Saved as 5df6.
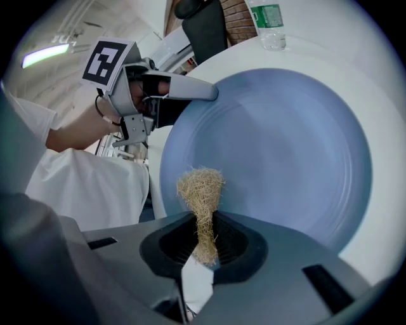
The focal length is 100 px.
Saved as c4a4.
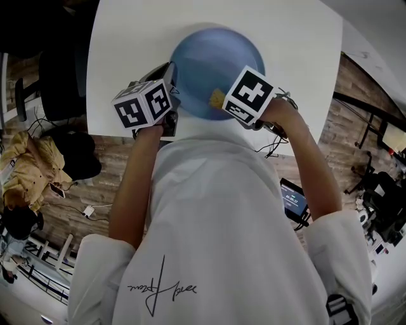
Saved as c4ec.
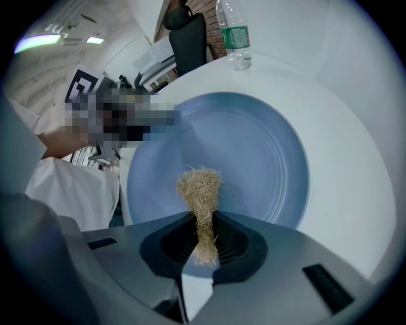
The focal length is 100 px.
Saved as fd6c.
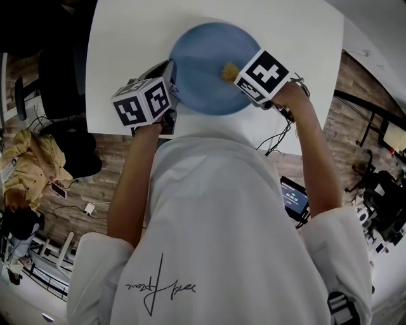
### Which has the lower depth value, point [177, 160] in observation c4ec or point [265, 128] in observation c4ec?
Point [265, 128] in observation c4ec is closest.

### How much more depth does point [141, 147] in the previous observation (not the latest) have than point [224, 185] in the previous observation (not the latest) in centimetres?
Depth difference is 5.9 centimeters.

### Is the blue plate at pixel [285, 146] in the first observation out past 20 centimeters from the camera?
Nope.

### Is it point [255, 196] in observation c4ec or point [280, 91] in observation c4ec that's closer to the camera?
Should be point [255, 196] in observation c4ec.

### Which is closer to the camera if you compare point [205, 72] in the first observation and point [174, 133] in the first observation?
Point [174, 133] in the first observation is closest.

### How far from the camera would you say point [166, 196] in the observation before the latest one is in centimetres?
Its depth is about 14.6 centimeters.

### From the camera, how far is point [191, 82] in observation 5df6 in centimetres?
Somewhere near 10.5 centimeters.

